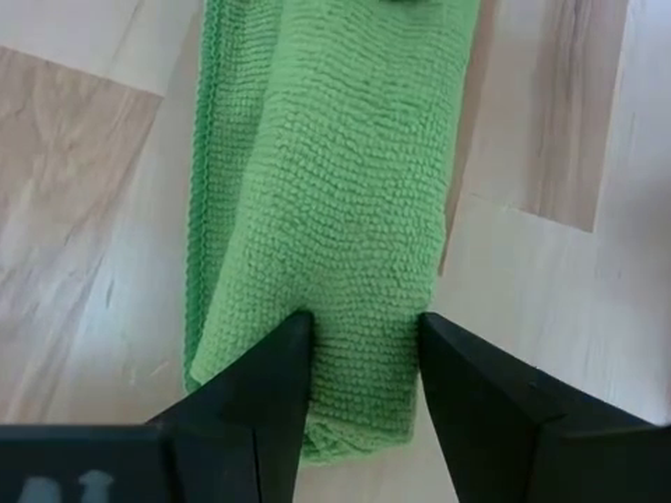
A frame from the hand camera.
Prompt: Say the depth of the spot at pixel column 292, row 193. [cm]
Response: 10.3

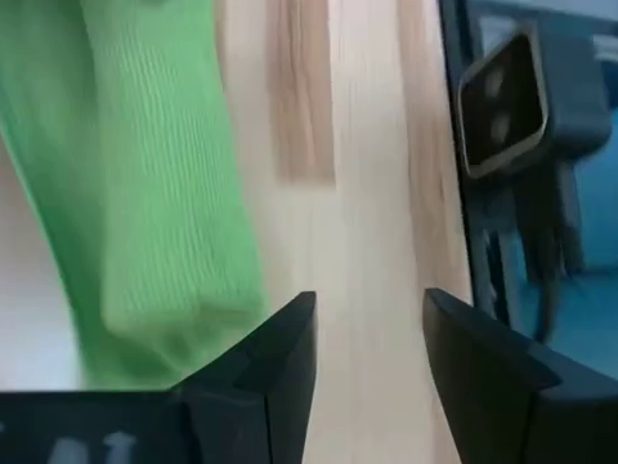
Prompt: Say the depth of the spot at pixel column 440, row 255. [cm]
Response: 17.3

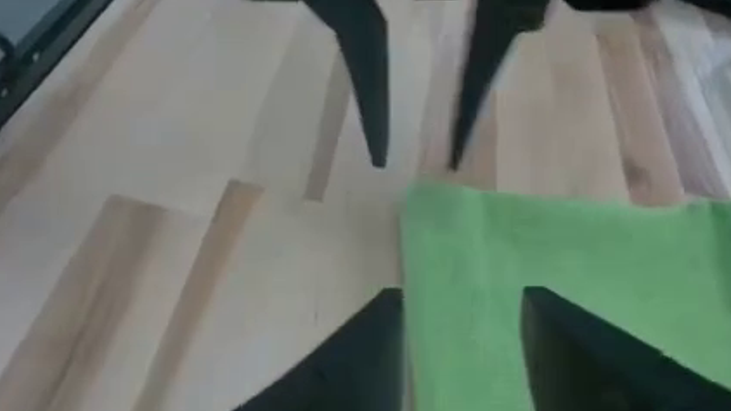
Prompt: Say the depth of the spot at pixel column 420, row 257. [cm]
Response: 26.8

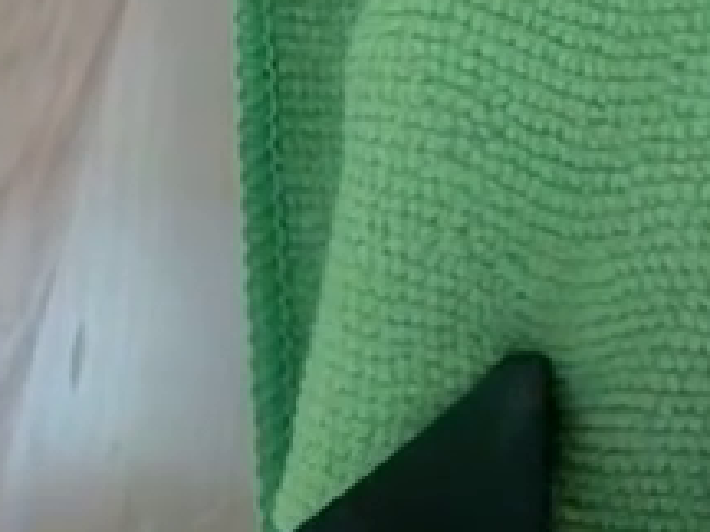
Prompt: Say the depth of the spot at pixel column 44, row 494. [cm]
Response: 12.0

